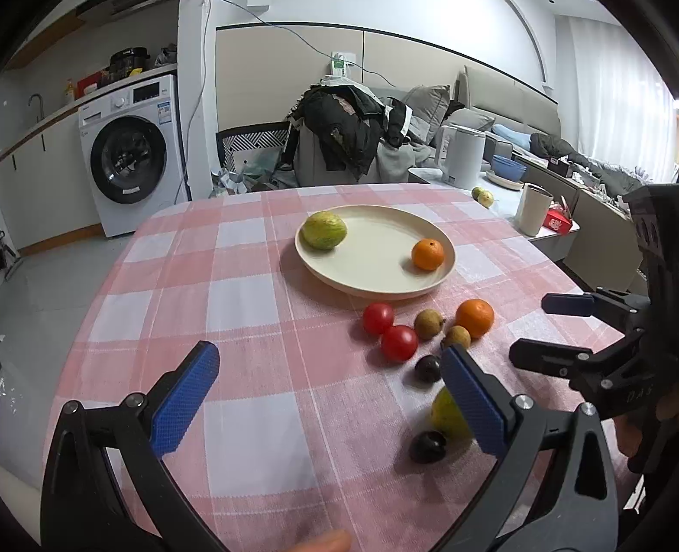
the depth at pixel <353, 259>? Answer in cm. 38.3
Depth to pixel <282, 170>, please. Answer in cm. 177.8
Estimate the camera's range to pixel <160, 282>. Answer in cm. 32.7
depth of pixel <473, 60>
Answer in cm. 174.1
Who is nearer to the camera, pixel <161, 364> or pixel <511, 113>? pixel <161, 364>
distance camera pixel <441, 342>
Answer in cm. 26.1
